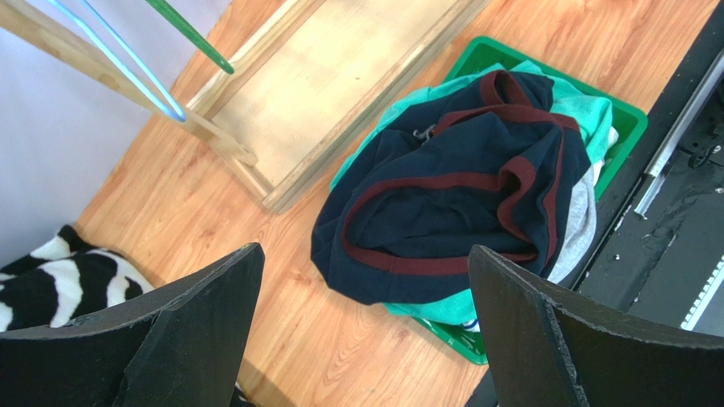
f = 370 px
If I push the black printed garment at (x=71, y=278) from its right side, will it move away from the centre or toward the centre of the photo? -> away from the centre
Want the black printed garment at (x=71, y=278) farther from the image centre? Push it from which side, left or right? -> right
